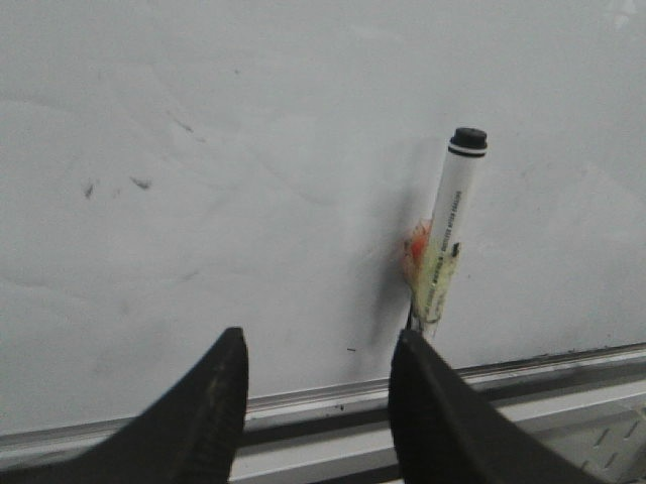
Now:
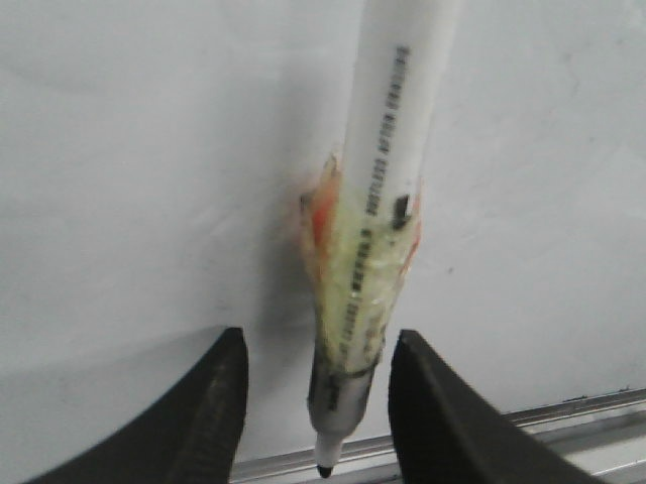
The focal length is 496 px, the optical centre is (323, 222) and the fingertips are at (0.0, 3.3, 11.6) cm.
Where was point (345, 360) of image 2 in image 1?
[427, 315]
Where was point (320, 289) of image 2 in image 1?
[416, 283]
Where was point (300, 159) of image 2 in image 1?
[404, 225]
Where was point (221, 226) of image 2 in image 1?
[368, 256]
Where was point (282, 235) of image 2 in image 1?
[393, 259]
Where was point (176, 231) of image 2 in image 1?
[350, 259]
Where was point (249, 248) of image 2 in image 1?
[378, 265]
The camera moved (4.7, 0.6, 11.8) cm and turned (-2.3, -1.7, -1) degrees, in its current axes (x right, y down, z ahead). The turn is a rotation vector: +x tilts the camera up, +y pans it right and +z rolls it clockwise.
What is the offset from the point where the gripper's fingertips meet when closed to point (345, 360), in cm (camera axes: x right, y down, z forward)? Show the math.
Match in image 1: (427, 315)
Lens distortion: small
Corrected for the turn = (427, 315) rotated by (2.3, 1.7, 1) degrees = (440, 297)
Disparity in x = 440 - 345 = 95 px
Pixels from centre = 440 - 323 = 117 px
Depth = (focal length · move right - pixels from centre · move ahead) / disparity = (496 · 4.7 - 117 · 11.8) / 95 = (2331.2 - 1380.6) / 95 = 950.6 / 95 = 10.0 cm
Right of the camera = (x - centre x) · depth / focal length = (345 - 323) · 10.0 / 496 = 0.4 cm
Down from the camera = (y - centre y) · depth / focal length = (360 - 222) · 10.0 / 496 = 2.8 cm
From the fingertips = (right, down, depth) - fingertips = (0.4, 2.8, 10.0) - (0.0, 3.3, 11.6) = (0.4, -0.5, -1.6) cm
Between the fingers? maybe
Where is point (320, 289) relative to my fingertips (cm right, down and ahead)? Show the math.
Match in image 1: (416, 283)
Lens distortion: small
Corrected for the turn = (416, 283) rotated by (2.3, 1.7, 1) degrees = (430, 265)
Disparity in x = 430 - 320 = 110 px
Pixels from centre = 430 - 323 = 107 px
Depth = (focal length · move right - pixels from centre · move ahead) / disparity = (496 · 4.7 - 107 · 11.8) / 110 = (2331.2 - 1262.6) / 110 = 1068.6 / 110 = 9.7 cm
Right of the camera = (x - centre x) · depth / focal length = (320 - 323) · 9.7 / 496 = -0.1 cm
Down from the camera = (y - centre y) · depth / focal length = (289 - 222) · 9.7 / 496 = 1.3 cm
From the fingertips = (right, down, depth) - fingertips = (-0.1, 1.3, 9.7) - (0.0, 3.3, 11.6) = (-0.1, -2.0, -1.9) cm
Between the fingers? no
